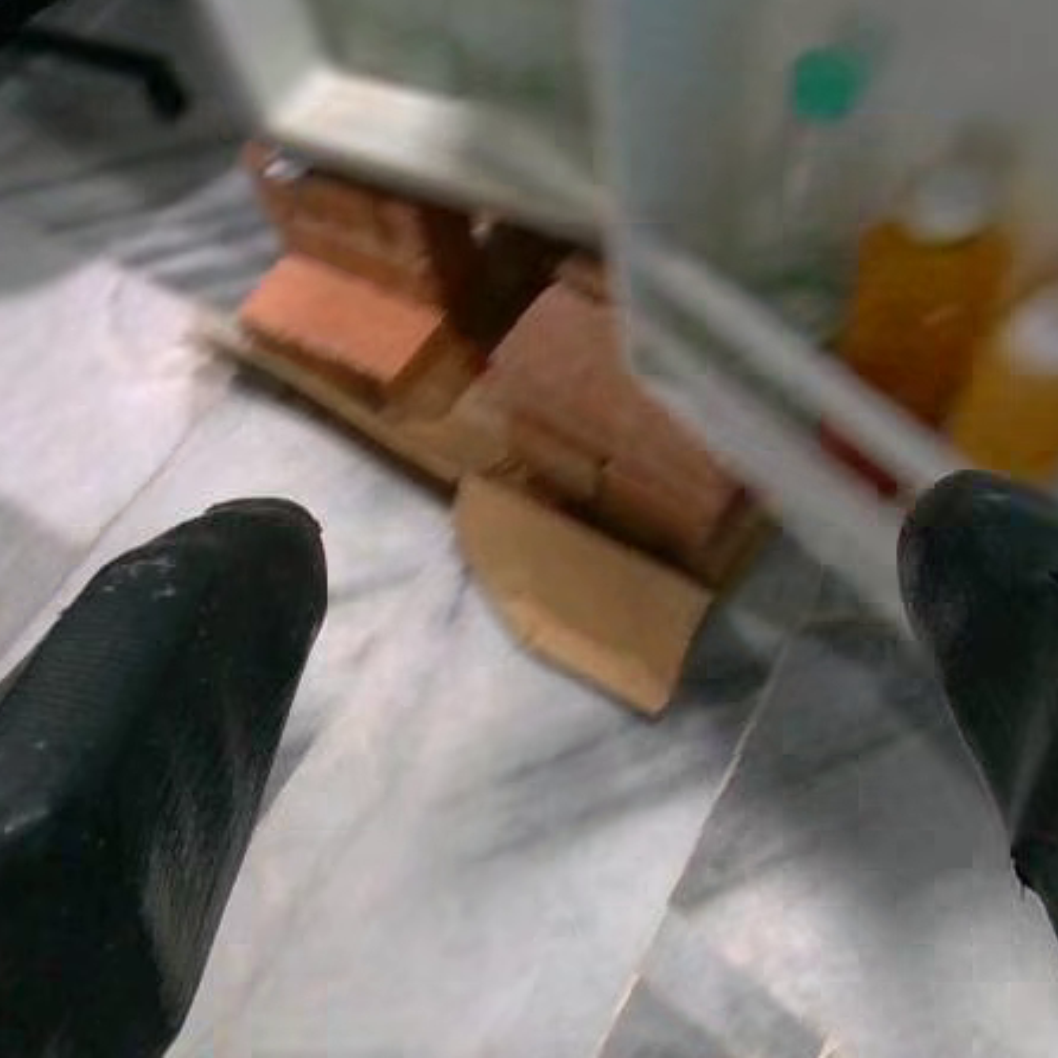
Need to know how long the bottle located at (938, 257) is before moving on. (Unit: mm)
approx. 114 mm
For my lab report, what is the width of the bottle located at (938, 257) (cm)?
approx. 6.0 cm
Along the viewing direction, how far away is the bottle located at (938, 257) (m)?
approx. 0.372 m
